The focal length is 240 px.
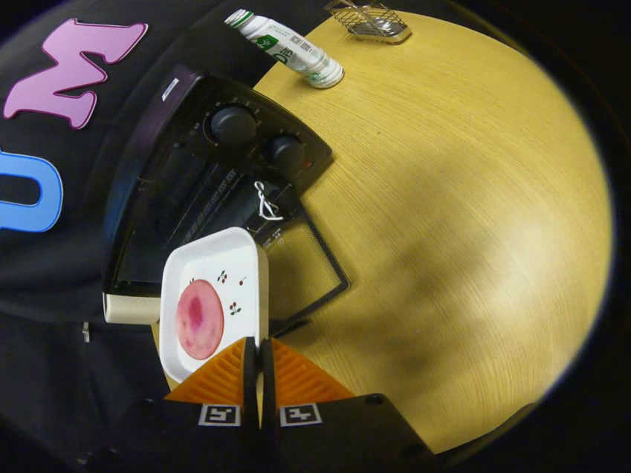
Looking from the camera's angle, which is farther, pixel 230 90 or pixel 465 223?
pixel 465 223

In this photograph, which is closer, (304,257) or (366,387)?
(366,387)

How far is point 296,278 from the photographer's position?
11.62 inches

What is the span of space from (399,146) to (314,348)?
0.279 m

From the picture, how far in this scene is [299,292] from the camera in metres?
0.289

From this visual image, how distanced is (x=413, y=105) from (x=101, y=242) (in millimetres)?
902

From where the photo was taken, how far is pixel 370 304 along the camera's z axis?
23.7 cm

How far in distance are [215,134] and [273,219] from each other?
0.429 ft

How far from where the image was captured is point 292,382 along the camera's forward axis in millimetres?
90

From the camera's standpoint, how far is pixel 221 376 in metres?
0.089

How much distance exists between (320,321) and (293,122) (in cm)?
24.2

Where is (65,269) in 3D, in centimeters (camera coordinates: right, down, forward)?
(-85.6, 13.4, 50.4)

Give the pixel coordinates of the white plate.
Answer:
(218, 269)

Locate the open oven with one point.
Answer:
(196, 180)

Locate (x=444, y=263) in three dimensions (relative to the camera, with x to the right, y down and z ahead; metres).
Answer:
(0.120, 0.027, 0.202)

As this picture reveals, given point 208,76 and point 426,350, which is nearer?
point 208,76

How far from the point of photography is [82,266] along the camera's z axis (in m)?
0.559

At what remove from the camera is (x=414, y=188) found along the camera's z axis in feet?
0.747

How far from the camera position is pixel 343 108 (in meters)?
0.289
